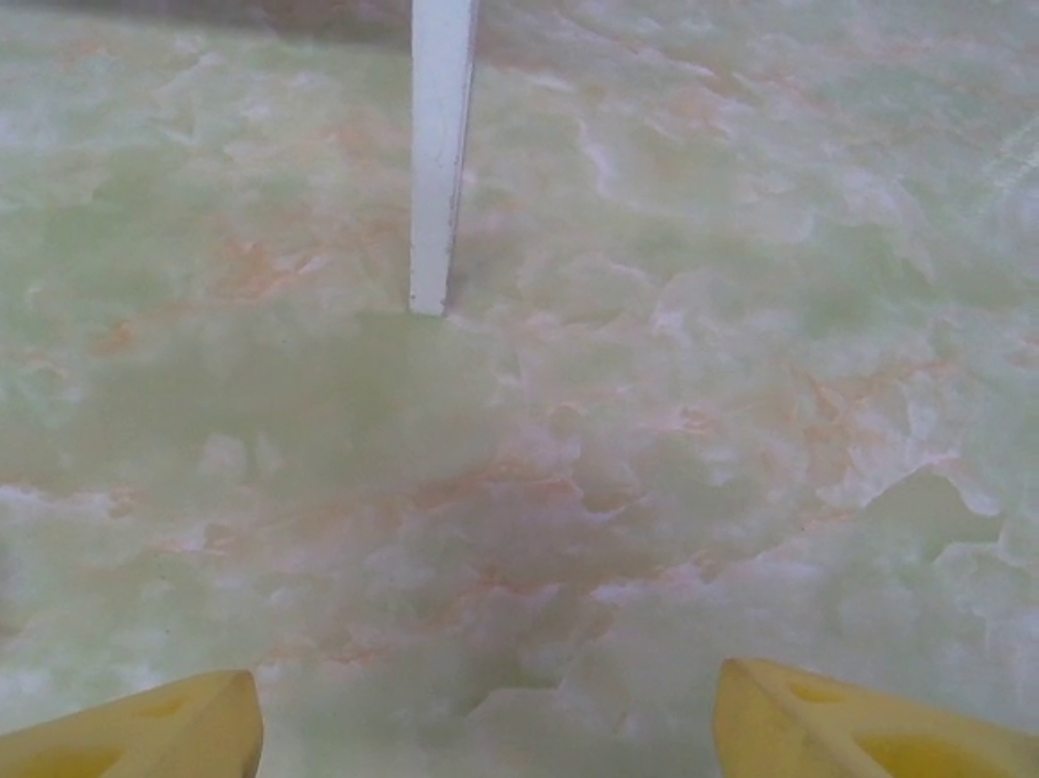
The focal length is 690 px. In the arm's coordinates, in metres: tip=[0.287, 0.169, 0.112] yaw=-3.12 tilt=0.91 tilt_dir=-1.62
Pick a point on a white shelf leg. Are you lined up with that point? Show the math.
White shelf leg: at (432, 79)
Where the gripper would land if lowered vertically: (457, 738)
Offset right in the picture ≈ -0.008 m
Offset up in the picture ≈ 0.127 m
Picture right, in the arm's axes = (cos(yaw), sin(yaw)) = (cos(-3.12), sin(-3.12)) = (-1.000, -0.022)
Picture up, in the arm's axes = (-sin(yaw), cos(yaw)) = (0.022, -1.000)
Move = offset right × picture right + offset up × picture up = -0.008 × (-1.000, -0.022) + 0.127 × (0.022, -1.000) = (0.011, -0.127) m
Target = tip + move = (0.287, 0.169) + (0.011, -0.127) = (0.298, 0.042) m
Distance to move = √(0.011² + (-0.127)²) = 0.127 m
Lined up (within 0.02 m)? 0.127 ≥ 0.02, so no
